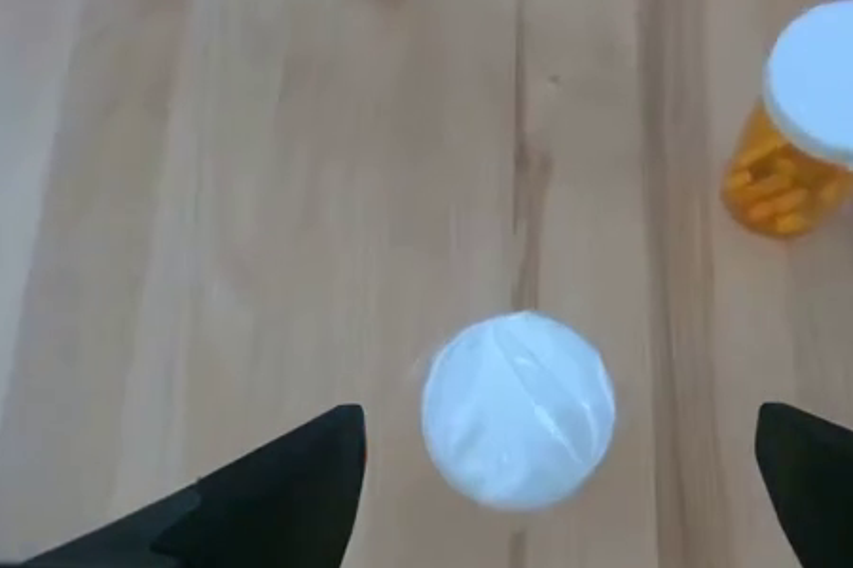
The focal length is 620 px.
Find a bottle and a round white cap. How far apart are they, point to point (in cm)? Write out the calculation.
Bottle: pixel (852, 106), depth ~ 15.1 cm
Round white cap: pixel (518, 389), depth ~ 14.2 cm
Difference across the image ~ 10.8 cm
Depth difference = 15.1 - 14.2 = 0.9 cm
Distance = sqrt(difference across the image**2 + depth difference**2) = sqrt(10.8**2 + 0.9**2) = 10.8 cm
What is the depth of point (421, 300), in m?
0.218
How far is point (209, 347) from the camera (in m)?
0.221
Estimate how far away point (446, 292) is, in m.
0.218
